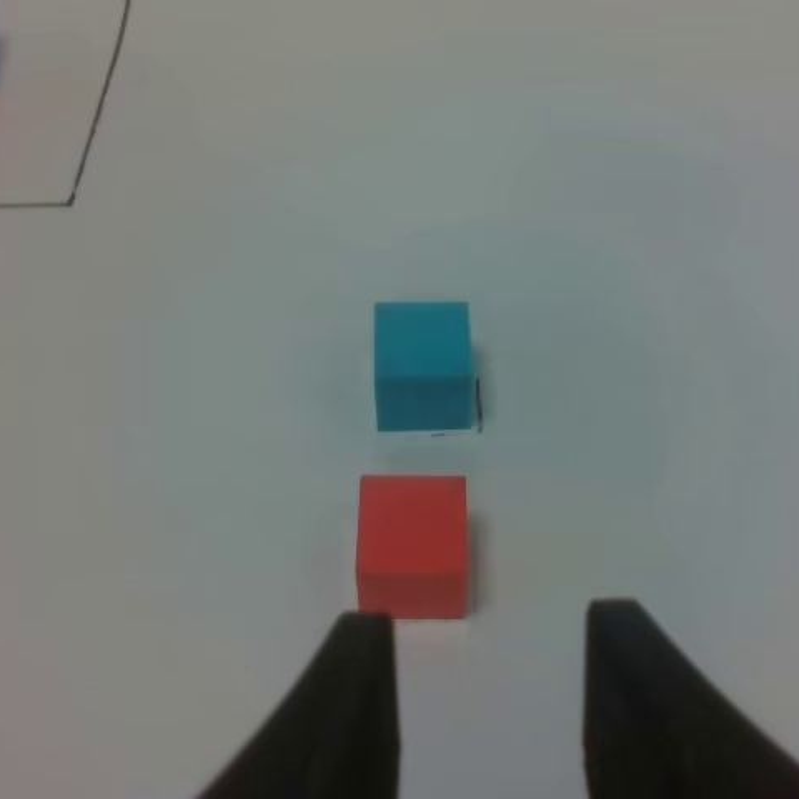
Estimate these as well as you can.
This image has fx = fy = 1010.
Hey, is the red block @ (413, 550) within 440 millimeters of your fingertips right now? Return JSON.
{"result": true}
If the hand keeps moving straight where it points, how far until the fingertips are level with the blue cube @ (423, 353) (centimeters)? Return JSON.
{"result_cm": 29.4}
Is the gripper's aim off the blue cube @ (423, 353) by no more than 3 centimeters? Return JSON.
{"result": false}
